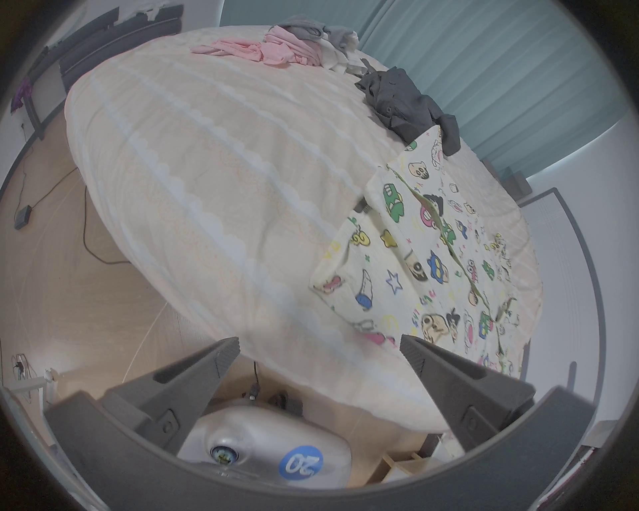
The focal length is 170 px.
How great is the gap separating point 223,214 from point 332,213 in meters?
0.103

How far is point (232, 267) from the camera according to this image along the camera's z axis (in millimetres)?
129

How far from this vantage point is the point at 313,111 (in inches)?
8.86

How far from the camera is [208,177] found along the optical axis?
136mm

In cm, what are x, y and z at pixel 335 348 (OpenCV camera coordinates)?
(1.6, 8.4, 14.4)

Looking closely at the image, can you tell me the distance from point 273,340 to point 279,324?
17 mm

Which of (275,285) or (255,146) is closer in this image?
(275,285)

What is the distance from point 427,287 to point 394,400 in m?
0.142

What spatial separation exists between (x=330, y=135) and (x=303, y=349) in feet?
0.882

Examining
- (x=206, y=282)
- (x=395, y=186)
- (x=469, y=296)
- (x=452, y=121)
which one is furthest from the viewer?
(x=452, y=121)

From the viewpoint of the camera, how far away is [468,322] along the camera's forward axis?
0.212 meters

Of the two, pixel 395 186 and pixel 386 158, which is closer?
pixel 395 186

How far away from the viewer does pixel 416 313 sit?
17.8 centimetres

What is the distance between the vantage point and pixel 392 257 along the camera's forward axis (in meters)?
0.179

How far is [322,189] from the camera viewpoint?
18.0cm

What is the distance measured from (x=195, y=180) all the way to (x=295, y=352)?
18.2 cm

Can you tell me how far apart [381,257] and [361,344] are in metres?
0.090

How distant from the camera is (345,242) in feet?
0.549

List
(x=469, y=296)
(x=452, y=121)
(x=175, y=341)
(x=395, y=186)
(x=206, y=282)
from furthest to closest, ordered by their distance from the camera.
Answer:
(x=175, y=341) → (x=452, y=121) → (x=469, y=296) → (x=395, y=186) → (x=206, y=282)

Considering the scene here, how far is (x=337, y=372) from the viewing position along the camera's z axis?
5.75 inches

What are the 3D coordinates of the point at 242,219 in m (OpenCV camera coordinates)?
(-0.065, -0.031, 0.139)

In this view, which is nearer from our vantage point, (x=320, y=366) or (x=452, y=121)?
(x=320, y=366)

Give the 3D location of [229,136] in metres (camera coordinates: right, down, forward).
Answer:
(-0.100, -0.133, 0.157)
